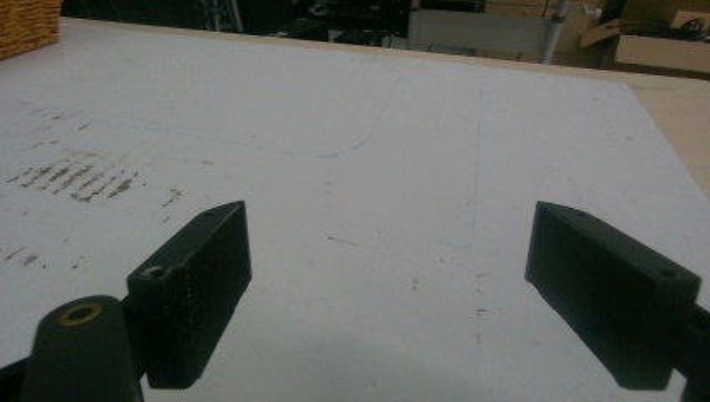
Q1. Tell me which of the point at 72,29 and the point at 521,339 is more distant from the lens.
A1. the point at 72,29

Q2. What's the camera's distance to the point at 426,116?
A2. roughly 27.1 cm

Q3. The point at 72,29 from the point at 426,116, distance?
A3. roughly 47.2 cm

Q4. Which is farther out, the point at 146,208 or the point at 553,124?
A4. the point at 553,124

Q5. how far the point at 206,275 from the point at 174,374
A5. roughly 1.9 cm

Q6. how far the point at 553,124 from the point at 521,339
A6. roughly 18.7 cm

